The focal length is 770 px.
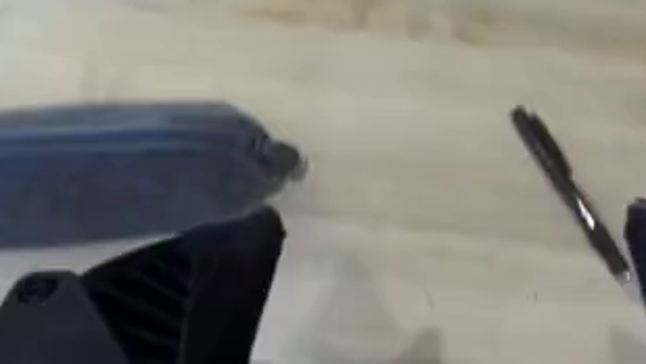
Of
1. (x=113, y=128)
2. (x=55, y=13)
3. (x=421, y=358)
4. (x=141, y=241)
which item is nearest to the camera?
(x=113, y=128)

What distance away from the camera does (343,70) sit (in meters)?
0.521

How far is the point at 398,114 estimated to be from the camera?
1.662ft

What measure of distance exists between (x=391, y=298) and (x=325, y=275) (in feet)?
0.144

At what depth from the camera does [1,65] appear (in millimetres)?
548

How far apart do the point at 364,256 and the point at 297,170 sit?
0.072 m

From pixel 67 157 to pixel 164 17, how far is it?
0.161 meters

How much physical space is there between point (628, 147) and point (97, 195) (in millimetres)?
326

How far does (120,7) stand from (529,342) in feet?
1.166

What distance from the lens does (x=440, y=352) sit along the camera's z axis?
457 millimetres

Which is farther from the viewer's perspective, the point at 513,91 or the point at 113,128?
the point at 513,91

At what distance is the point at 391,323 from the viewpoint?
465mm

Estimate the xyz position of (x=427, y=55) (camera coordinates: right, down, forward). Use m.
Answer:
(0.072, -0.087, 0.517)

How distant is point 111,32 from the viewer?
0.548m

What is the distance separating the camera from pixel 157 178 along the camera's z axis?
442 millimetres

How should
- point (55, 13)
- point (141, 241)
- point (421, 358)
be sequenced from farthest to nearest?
point (55, 13), point (141, 241), point (421, 358)

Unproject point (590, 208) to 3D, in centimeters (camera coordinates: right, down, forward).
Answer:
(17.0, 1.7, 46.7)

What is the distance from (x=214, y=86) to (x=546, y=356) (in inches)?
10.91

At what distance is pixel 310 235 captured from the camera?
1.600 ft

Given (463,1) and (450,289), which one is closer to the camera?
(450,289)

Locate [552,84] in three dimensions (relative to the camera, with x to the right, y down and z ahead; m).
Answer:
(0.155, -0.066, 0.501)

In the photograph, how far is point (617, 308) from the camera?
1.479ft
